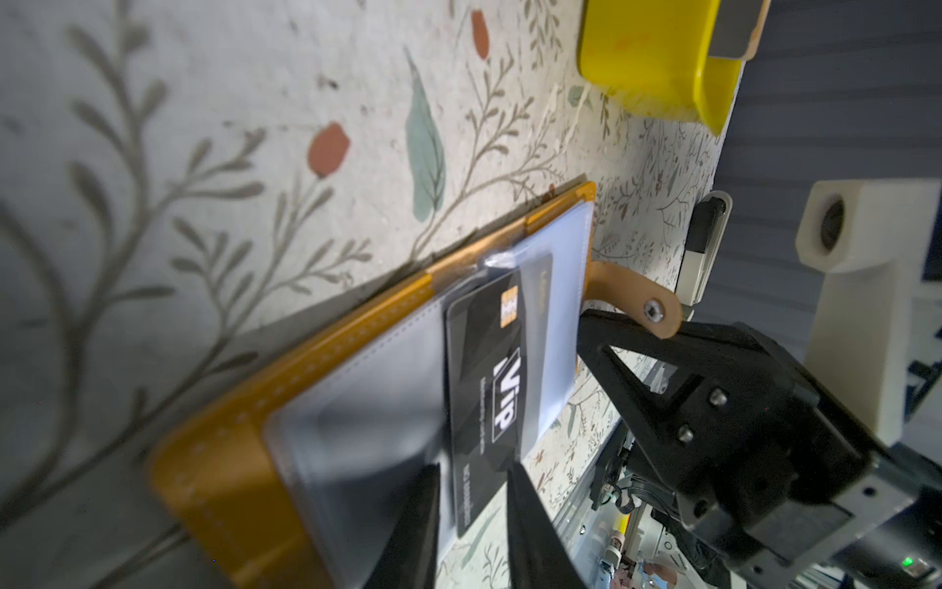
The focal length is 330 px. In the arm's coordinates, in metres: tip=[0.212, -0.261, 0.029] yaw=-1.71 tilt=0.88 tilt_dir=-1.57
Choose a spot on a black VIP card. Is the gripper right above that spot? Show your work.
Black VIP card: at (485, 317)
Going straight down, the gripper lands at: (446, 470)
Gap right in the image ≈ 0.017 m
Gap up in the image ≈ 0.041 m
Image right, in the arm's axes = (cos(yaw), sin(yaw)) = (cos(-1.71), sin(-1.71)) = (-0.139, -0.990)
Image up, in the arm's axes = (-sin(yaw), cos(yaw)) = (0.990, -0.139)
Move = gap right × image right + gap up × image up = 0.017 × (-0.139, -0.990) + 0.041 × (0.990, -0.139) = (0.038, -0.023) m
New position = tip + move = (0.212, -0.261) + (0.038, -0.023) = (0.250, -0.284) m
Distance to move = √(0.038² + (-0.023)²) = 0.044 m
Lined up (within 0.02 m)? 0.044 ≥ 0.02, so no
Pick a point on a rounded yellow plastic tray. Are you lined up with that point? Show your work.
Rounded yellow plastic tray: at (645, 60)
Going straight down, the gripper lands at: (446, 470)
Gap right in the image ≈ 0.071 m
Gap up in the image ≈ 0.108 m
Image right, in the arm's axes = (cos(yaw), sin(yaw)) = (cos(-1.71), sin(-1.71)) = (-0.139, -0.990)
Image up, in the arm's axes = (-sin(yaw), cos(yaw)) = (0.990, -0.139)
Move = gap right × image right + gap up × image up = 0.071 × (-0.139, -0.990) + 0.108 × (0.990, -0.139) = (0.097, -0.085) m
New position = tip + move = (0.212, -0.261) + (0.097, -0.085) = (0.309, -0.346) m
Distance to move = √(0.097² + (-0.085)²) = 0.129 m
Lined up (within 0.02 m)? 0.129 ≥ 0.02, so no
